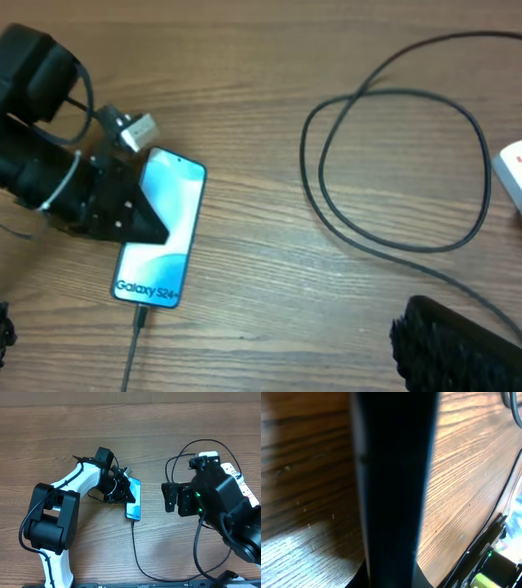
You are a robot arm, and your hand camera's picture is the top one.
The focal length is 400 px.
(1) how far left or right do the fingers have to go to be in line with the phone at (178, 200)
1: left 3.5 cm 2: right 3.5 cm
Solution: 1
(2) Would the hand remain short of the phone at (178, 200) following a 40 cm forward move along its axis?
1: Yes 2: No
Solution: 2
